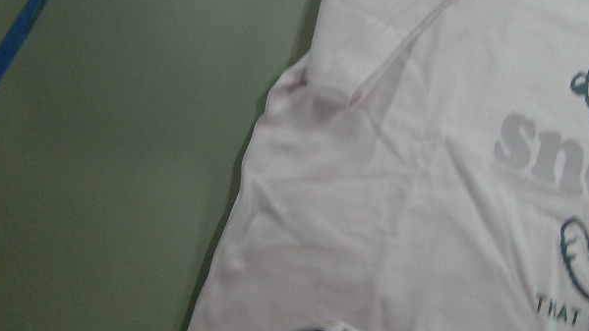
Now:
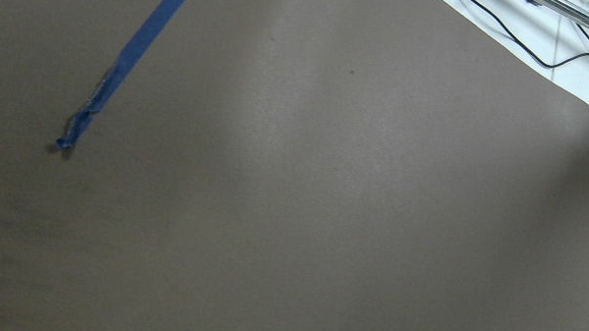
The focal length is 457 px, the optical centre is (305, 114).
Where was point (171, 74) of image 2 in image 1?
out of view
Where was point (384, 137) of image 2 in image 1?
out of view
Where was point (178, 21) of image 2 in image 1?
out of view
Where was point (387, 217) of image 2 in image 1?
out of view
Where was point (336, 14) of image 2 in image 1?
out of view
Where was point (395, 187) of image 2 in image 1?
out of view
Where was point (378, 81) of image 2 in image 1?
out of view
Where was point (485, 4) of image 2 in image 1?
out of view
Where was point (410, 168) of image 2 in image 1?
out of view
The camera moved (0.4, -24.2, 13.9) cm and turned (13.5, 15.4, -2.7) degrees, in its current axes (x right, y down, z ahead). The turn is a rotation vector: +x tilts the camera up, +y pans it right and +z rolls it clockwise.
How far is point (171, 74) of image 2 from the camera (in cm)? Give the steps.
In image 1: out of view, so can't triangulate
Depth ≈ 25.5 cm
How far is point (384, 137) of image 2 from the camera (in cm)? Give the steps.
In image 1: out of view, so can't triangulate
Depth ≈ 30.6 cm
